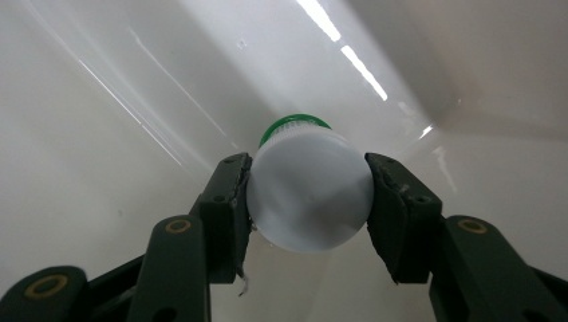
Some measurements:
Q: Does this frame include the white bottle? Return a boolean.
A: True
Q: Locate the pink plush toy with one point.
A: This photo doesn't show any pink plush toy.
